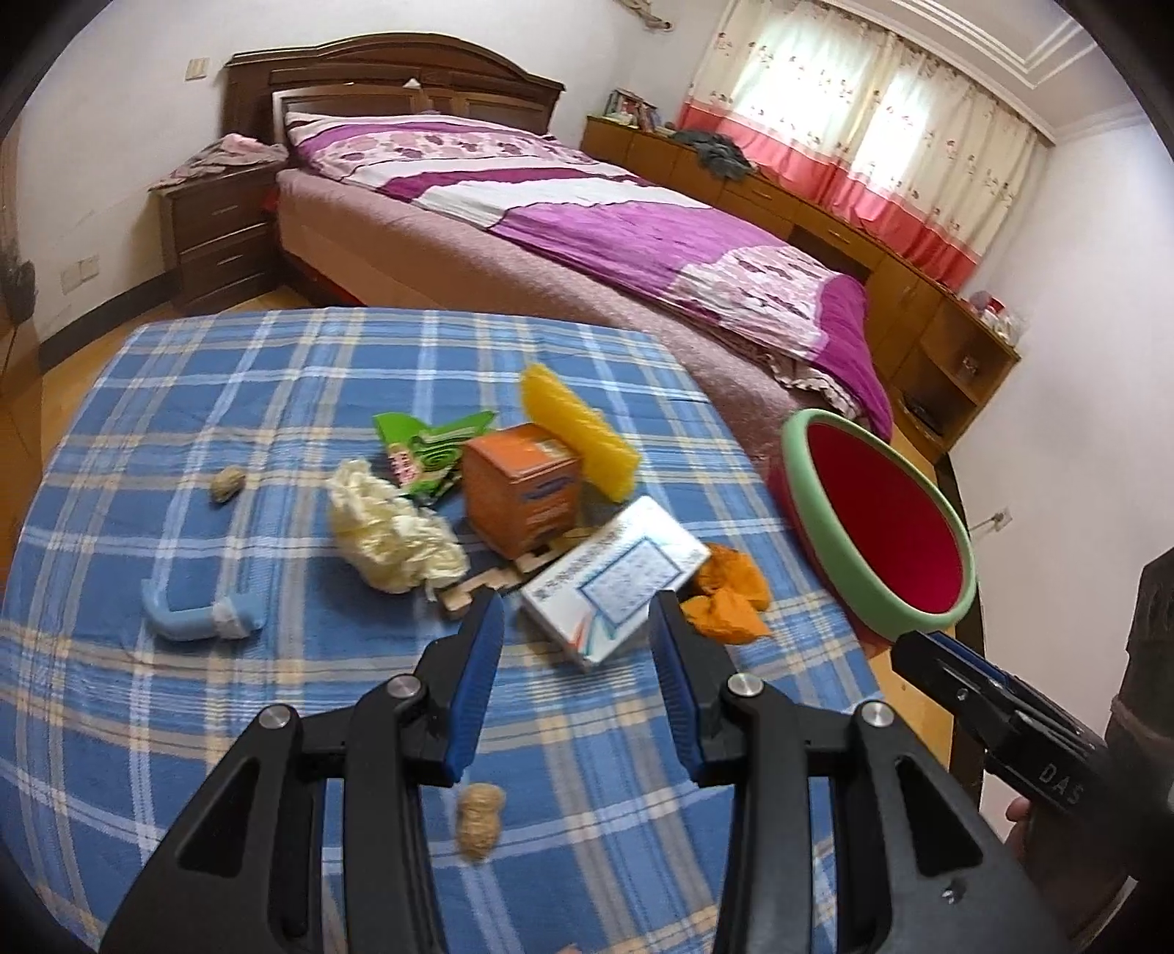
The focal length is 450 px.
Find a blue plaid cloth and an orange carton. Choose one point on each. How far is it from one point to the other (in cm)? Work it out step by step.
Blue plaid cloth: pixel (609, 856), depth ~ 14.3 cm
Orange carton: pixel (523, 478), depth ~ 19.9 cm
Gap in the image plane ~ 16.4 cm
Depth gap = 19.9 - 14.3 = 5.6 cm
Straight-line distance = sqrt(gap in the image plane**2 + depth gap**2) = sqrt(16.4**2 + 5.6**2) = 17.3 cm
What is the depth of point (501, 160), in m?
1.463
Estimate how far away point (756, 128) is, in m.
2.317
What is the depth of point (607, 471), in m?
0.219
